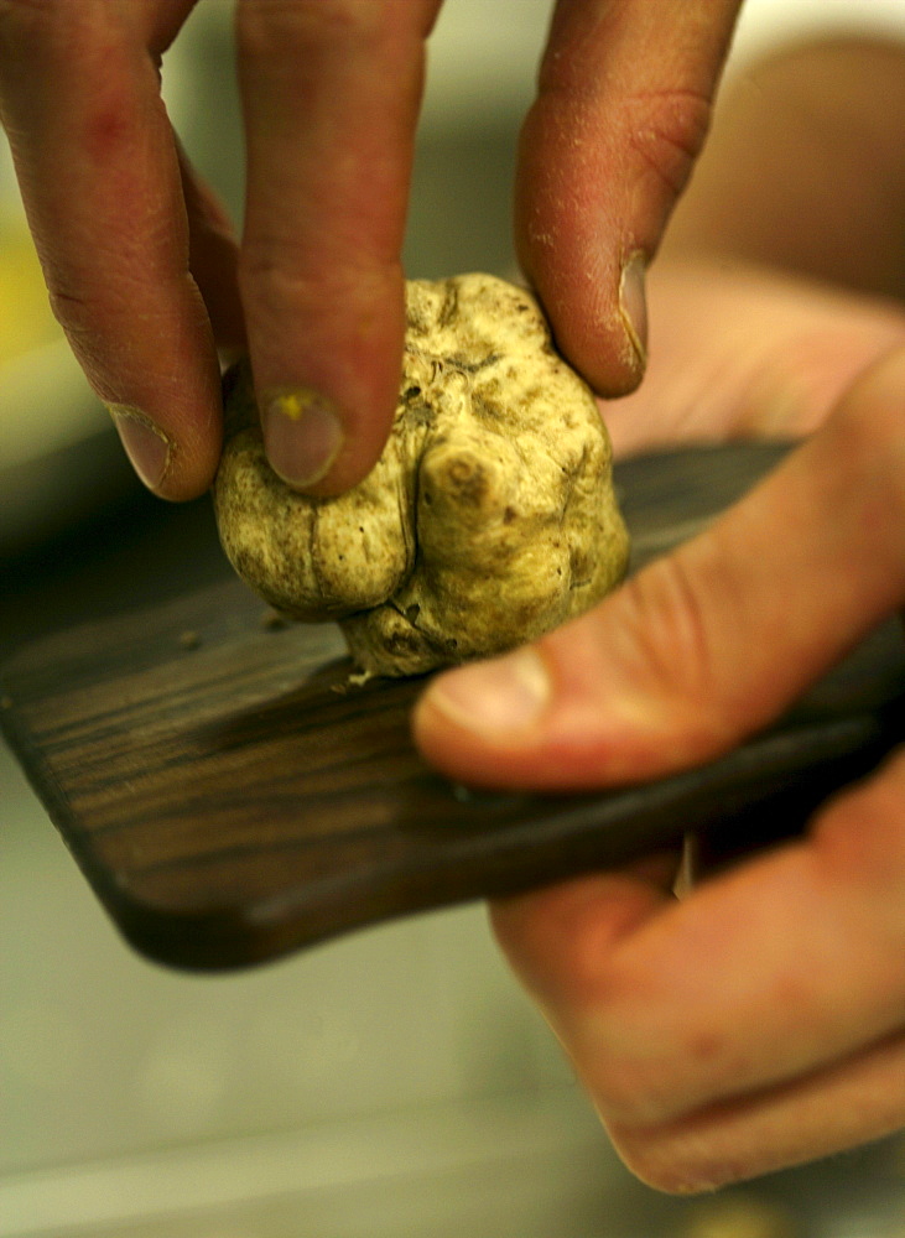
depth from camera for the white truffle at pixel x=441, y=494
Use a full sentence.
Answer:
The distance between the lens and the white truffle at pixel x=441, y=494 is 0.211 m.
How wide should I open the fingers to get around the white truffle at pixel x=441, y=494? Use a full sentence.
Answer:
The width of the white truffle at pixel x=441, y=494 is 0.049 m.
